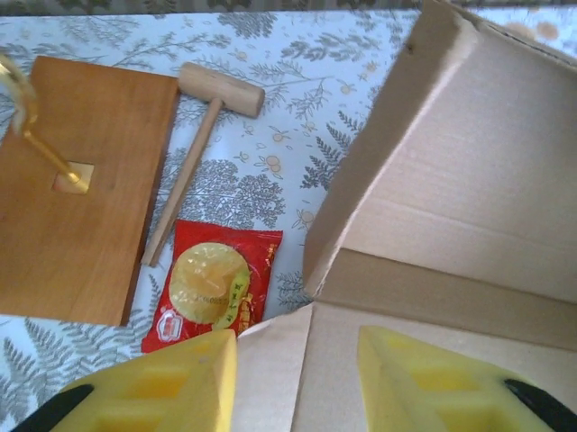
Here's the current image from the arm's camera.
left/right distance from the fingertips to the wooden stick at [185, 177]
8.9 centimetres to the left
10 centimetres forward along the gripper axis — would that still leave it short of the wooden stick at [185, 177]? (yes/no)
yes
does the gripper need to shift left to line up with the glossy wooden board at [70, 247]
(yes/no)
yes
How far are the tips of the gripper jaws from the red snack packet at [219, 274]?
17.8 centimetres
Determine if the end effector, advanced 6.3 centimetres along its pointing direction, would still be short of the glossy wooden board at [70, 247]. (yes/no)
yes
